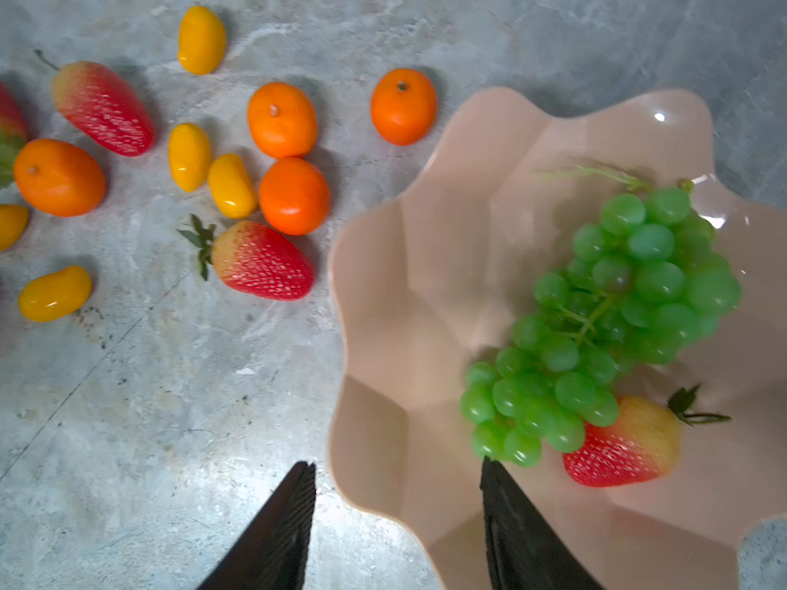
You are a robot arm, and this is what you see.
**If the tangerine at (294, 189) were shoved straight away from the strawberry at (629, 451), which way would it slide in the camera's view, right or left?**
left

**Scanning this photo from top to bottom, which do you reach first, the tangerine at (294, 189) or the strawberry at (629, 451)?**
the tangerine

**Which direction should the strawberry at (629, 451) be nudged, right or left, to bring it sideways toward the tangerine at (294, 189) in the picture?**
left

